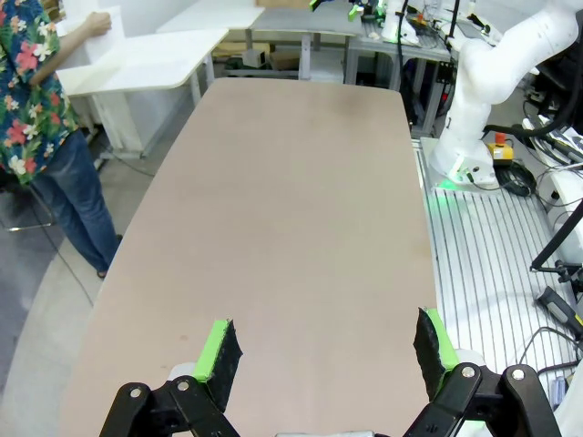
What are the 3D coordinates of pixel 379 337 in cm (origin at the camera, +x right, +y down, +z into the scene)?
(13.6, 17.8, 49.1)

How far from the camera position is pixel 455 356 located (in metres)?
0.095

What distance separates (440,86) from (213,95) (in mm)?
1563

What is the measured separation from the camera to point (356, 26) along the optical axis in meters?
1.629

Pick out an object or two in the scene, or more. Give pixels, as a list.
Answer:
- basket [107,36]

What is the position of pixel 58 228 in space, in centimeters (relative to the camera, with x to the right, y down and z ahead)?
(-151.0, 2.6, 175.7)

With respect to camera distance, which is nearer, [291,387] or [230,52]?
[291,387]

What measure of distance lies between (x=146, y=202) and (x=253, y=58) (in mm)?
2002

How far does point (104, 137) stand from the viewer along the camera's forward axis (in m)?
2.393

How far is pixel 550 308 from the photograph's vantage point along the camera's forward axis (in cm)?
62.2

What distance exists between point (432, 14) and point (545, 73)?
1034 millimetres

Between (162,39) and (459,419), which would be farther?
(162,39)

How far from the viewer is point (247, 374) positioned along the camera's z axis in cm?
45.5

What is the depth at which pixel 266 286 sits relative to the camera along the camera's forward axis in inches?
21.63

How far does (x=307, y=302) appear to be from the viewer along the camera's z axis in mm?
531

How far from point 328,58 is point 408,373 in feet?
7.260

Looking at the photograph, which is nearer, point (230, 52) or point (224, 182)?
point (224, 182)

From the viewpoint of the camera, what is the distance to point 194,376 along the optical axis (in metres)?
0.096
